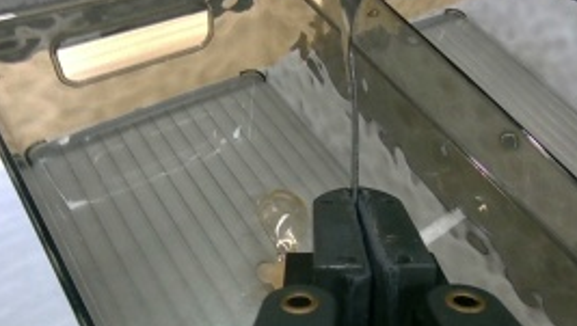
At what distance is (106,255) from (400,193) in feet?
0.483

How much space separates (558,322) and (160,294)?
0.560 ft

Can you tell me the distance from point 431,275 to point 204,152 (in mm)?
210

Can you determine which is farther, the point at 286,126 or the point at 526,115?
the point at 526,115

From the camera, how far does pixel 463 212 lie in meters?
0.201

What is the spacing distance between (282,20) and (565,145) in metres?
0.207

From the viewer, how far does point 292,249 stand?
0.236m

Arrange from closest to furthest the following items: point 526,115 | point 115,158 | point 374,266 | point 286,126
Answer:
point 374,266 → point 115,158 → point 286,126 → point 526,115

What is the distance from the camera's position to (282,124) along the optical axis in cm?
29.1

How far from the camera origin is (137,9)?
23.8cm

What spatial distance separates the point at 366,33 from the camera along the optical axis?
265mm

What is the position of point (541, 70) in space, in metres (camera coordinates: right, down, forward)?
(0.190, -0.070, 0.346)

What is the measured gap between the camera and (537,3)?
332 mm

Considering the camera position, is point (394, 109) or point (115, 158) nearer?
point (394, 109)

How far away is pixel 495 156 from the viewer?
0.216m

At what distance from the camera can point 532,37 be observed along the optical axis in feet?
1.128

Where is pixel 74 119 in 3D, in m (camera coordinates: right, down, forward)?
(-0.116, -0.023, 0.263)
